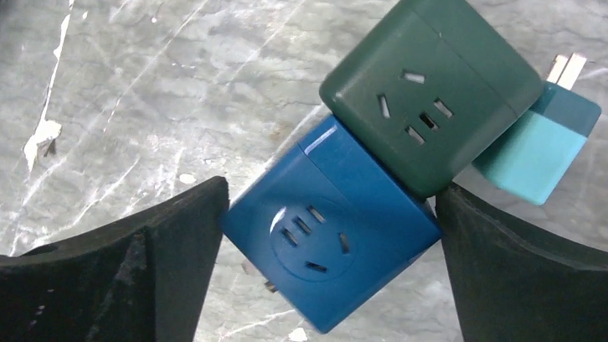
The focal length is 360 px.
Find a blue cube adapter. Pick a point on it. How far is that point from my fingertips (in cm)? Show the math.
Where the fingertips would meet: pixel (330, 185), depth ≈ 14.9 cm
Blue cube adapter: pixel (326, 224), depth ≈ 12.5 cm
Ahead = object depth - fingertip depth = 12.5 - 14.9 = -2.4 cm
Right of the fingertips ≈ 0.0 cm
Down from the fingertips ≈ 1.1 cm
Distance = sqrt(ahead^2 + right^2 + down^2) = sqrt((-2.4)^2 + 0.0^2 + 1.1^2) = 2.6 cm
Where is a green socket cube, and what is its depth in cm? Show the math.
Pixel: (432, 86)
Edges: (369, 149), (491, 26)
Apparent span = sqrt((491 - 369)^2 + (149 - 26)^2) = 173 px
Real span ≈ 5.6 cm
Distance from the camera = focal length * real span / apparent span = 360 * 5.6 / 173 = 11.7 cm
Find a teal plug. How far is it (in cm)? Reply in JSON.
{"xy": [523, 163], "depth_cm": 13.9}
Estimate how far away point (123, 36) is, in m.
0.183
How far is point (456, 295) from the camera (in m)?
0.121
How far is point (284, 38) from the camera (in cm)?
17.8
